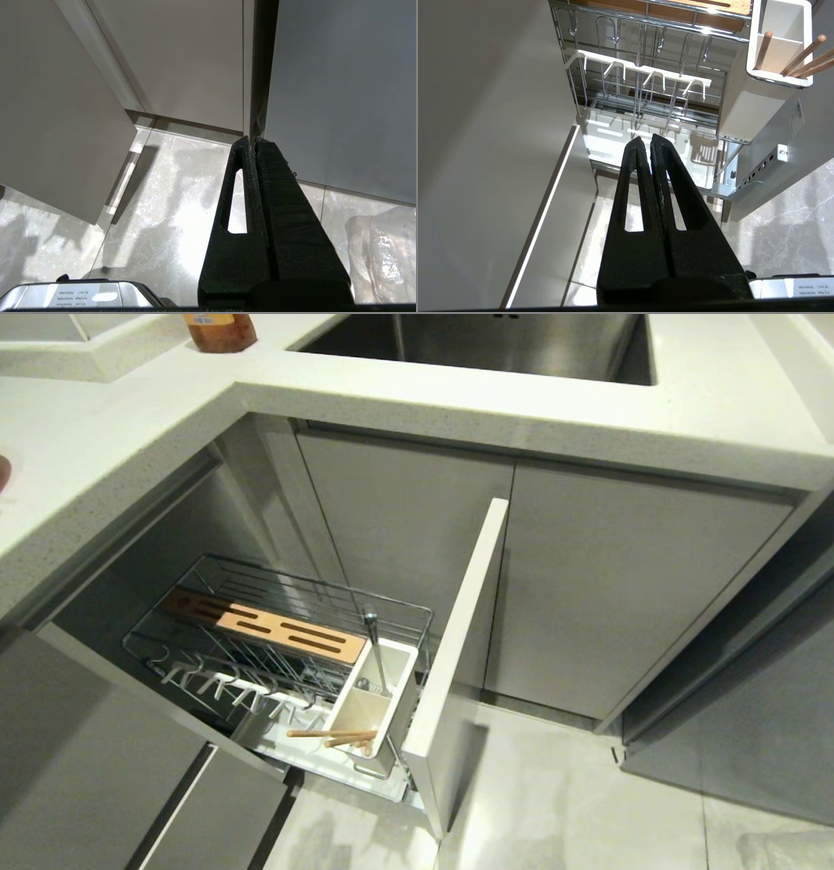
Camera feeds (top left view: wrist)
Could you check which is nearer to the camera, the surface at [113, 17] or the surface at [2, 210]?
the surface at [113, 17]
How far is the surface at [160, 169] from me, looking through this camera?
90.4 centimetres
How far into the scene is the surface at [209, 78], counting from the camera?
63.8 centimetres
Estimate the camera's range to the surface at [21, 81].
47.5 centimetres
